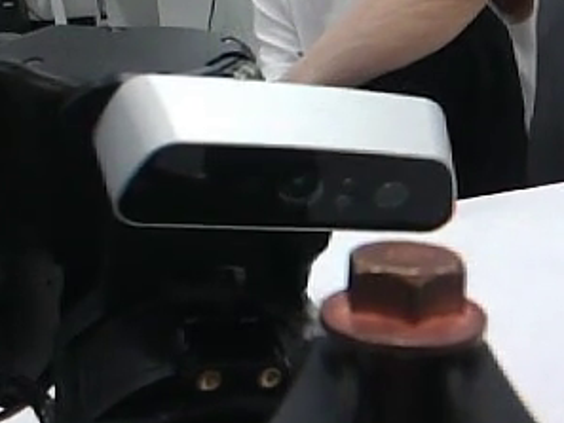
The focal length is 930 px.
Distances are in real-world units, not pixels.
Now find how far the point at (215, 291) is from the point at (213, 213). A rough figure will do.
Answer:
About 4 cm.
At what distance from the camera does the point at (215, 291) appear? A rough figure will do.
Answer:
About 20 cm.
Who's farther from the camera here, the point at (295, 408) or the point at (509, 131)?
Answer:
The point at (509, 131).
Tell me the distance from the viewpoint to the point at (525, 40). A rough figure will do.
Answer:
About 98 cm.
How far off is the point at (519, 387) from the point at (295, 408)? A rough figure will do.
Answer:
About 42 cm.
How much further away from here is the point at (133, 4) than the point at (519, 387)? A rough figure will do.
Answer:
About 272 cm.
